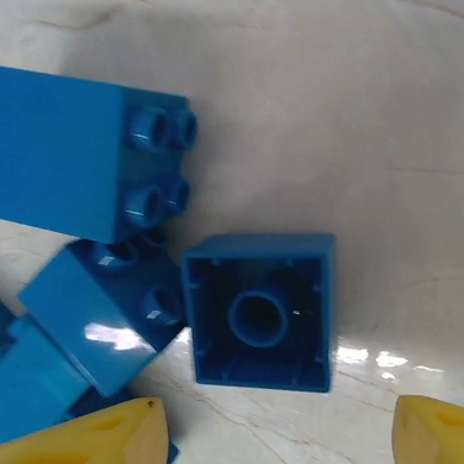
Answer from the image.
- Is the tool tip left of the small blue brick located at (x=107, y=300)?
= no
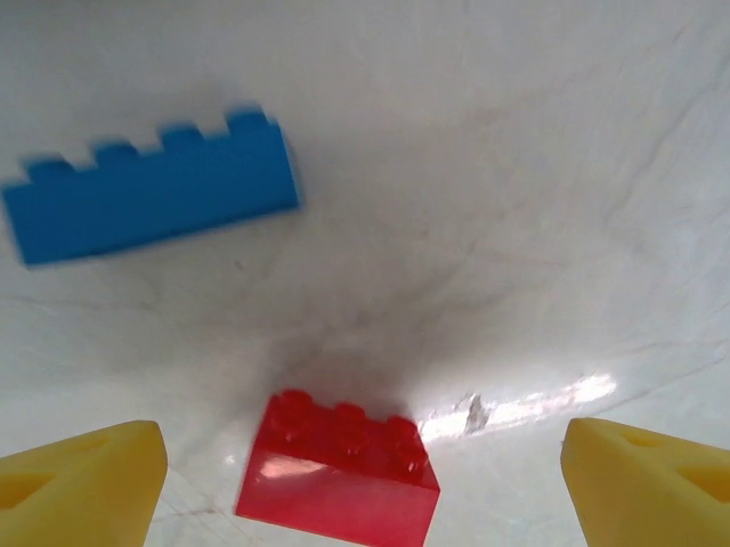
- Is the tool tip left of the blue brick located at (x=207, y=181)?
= no
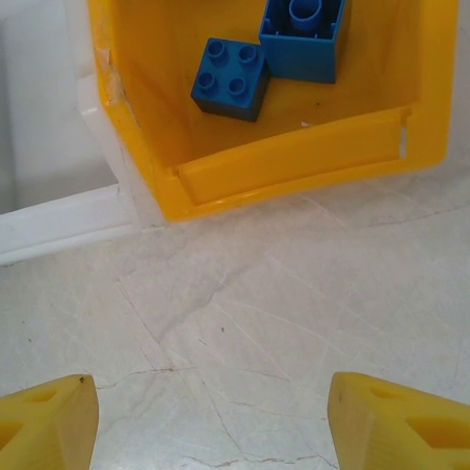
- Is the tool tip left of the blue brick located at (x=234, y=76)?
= yes
